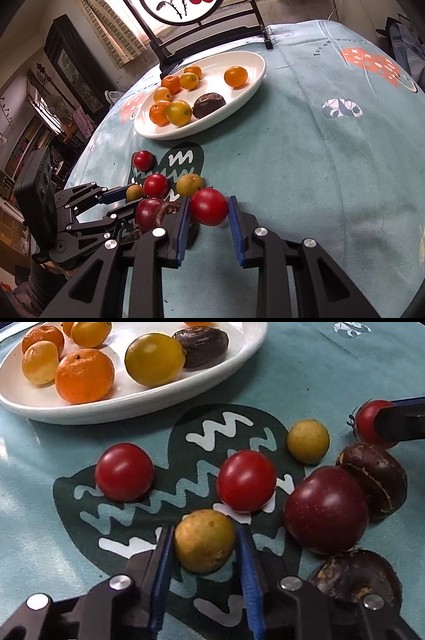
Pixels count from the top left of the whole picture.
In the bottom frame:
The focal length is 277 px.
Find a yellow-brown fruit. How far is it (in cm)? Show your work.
Pixel: (204, 541)
Edge pixels: (173, 542), (235, 542)
Size in the image = 235 - 173 = 62 px
Physical size ≈ 2.6 cm
Depth = focal length · physical size / size in the image = 277 · 2.6 / 62 = 11.6 cm
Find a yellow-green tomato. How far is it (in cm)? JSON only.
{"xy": [155, 359], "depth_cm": 17.3}
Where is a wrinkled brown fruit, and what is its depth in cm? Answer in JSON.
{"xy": [379, 474], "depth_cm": 10.7}
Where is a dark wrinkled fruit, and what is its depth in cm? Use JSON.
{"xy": [200, 340], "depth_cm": 19.2}
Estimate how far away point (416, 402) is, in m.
0.109
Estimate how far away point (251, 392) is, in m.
0.198
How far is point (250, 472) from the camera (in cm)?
12.5
